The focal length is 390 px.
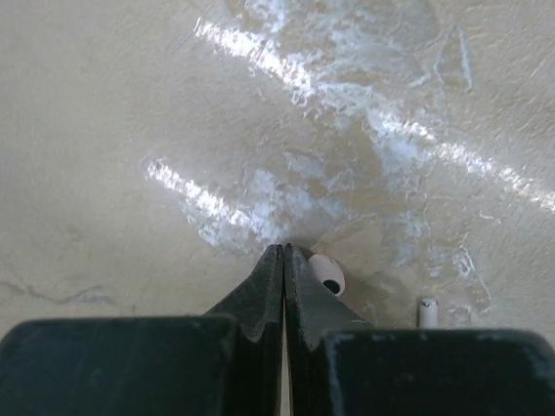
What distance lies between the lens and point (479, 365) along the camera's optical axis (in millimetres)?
31

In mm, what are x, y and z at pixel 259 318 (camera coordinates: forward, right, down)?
(78, -4, 22)

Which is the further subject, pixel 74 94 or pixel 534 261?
pixel 74 94

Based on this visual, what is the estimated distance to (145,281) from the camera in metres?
0.17

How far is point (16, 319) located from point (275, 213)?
14.4 centimetres

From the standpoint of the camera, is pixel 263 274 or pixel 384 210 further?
pixel 384 210

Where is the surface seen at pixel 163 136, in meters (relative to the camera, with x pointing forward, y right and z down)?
(0.161, -0.047, -0.030)

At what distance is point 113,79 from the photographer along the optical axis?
164 millimetres

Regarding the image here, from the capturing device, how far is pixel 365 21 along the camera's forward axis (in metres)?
0.14

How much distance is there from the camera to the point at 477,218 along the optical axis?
133 millimetres

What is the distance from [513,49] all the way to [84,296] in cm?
20.0

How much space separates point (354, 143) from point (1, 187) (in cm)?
16.6

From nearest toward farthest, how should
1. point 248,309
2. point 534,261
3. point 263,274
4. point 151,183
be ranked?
point 248,309
point 263,274
point 534,261
point 151,183

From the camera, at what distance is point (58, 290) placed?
0.18 metres

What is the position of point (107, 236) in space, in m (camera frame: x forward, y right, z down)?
(0.173, -0.075, 0.013)

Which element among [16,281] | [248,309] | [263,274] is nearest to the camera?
[248,309]

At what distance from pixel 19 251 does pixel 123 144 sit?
3.09 inches

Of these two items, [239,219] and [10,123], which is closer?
[239,219]

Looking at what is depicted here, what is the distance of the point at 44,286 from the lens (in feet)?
0.61

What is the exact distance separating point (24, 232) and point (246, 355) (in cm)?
18.3

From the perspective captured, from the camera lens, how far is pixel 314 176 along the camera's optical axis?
14.7cm

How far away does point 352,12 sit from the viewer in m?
0.14

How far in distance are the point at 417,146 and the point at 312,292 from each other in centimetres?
7.2
